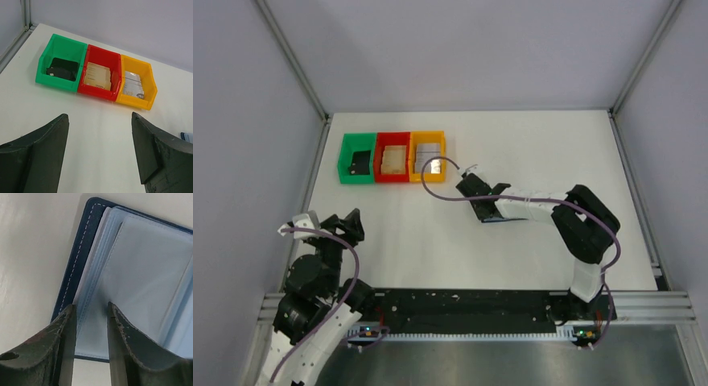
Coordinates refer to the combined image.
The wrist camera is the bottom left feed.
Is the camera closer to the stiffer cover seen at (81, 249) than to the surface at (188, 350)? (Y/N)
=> Y
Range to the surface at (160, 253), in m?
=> ~0.149 m
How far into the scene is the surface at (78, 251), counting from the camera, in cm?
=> ~14.1 cm
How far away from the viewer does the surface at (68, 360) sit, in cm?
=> ~10.8 cm
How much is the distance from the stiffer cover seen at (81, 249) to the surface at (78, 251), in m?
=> ~0.002 m
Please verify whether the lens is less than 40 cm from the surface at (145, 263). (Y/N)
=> Y
